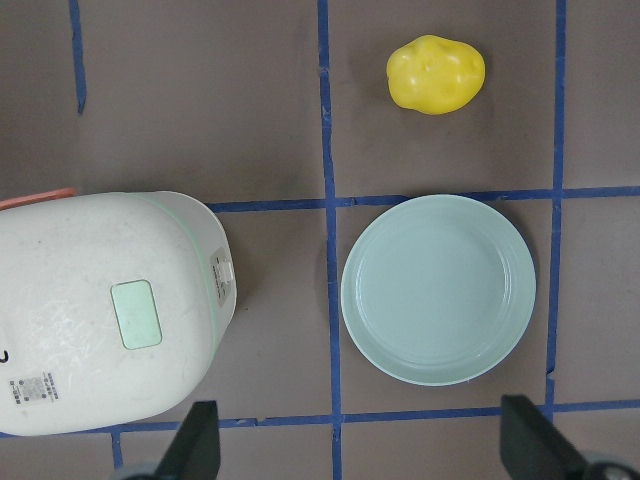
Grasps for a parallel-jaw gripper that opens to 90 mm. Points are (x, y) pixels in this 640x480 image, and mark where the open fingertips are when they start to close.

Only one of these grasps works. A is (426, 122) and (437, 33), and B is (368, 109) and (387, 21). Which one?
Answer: A

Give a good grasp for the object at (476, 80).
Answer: [[420, 125], [441, 32]]

